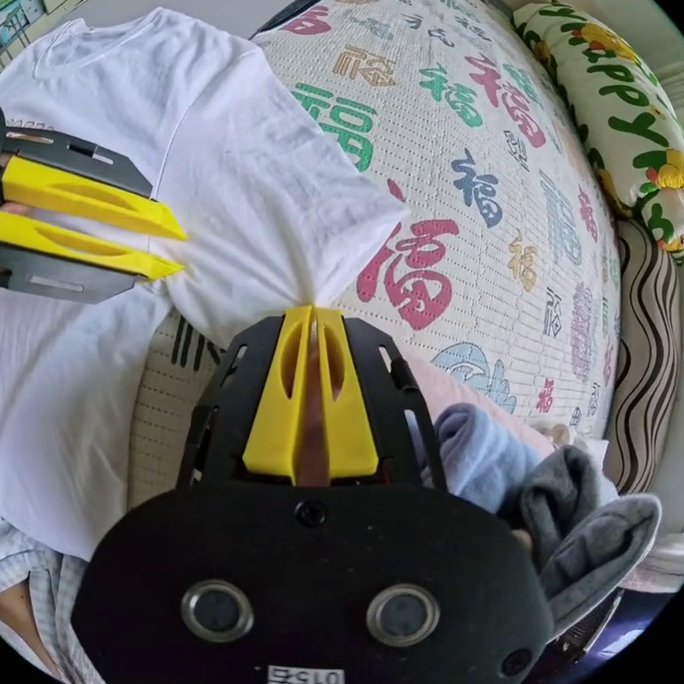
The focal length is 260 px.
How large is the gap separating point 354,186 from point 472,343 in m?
0.196

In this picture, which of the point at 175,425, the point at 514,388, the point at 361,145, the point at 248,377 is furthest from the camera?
the point at 514,388

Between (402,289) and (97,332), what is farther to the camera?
(402,289)

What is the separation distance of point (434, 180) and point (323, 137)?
0.404 feet

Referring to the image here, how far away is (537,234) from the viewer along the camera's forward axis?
29.9cm

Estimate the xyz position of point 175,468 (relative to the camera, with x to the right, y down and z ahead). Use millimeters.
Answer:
(-127, 103, 163)

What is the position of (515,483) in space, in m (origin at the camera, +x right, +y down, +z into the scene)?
(0.091, 0.075, 0.107)

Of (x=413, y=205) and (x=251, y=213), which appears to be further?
(x=413, y=205)

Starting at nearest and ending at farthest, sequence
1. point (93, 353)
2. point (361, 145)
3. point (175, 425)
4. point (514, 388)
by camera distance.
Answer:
point (93, 353)
point (175, 425)
point (361, 145)
point (514, 388)

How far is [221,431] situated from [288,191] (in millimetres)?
177

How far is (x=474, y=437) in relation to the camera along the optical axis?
0.098 meters

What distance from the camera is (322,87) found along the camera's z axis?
185mm

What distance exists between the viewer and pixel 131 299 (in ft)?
0.466

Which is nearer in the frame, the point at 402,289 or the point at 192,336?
the point at 192,336

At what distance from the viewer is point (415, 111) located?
21.8cm

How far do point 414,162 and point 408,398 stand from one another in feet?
0.826

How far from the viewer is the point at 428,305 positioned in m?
0.234

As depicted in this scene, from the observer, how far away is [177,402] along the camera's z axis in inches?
6.51

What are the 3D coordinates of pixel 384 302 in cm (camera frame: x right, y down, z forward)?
(3.7, -3.3, 21.9)

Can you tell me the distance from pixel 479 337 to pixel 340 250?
0.184 meters

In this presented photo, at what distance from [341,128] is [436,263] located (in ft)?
0.532

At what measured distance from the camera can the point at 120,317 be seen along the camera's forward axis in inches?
5.42

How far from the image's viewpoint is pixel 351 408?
75 millimetres
